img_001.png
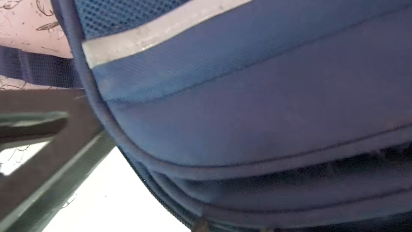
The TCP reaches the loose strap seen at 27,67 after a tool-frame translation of 0.171 m left, 0.004 m up and 0.138 m forward.
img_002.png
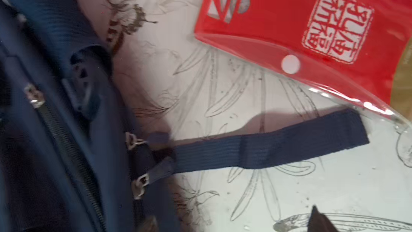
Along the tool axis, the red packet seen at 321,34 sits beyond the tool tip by 0.107 m.
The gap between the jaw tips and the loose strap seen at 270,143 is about 0.090 m.
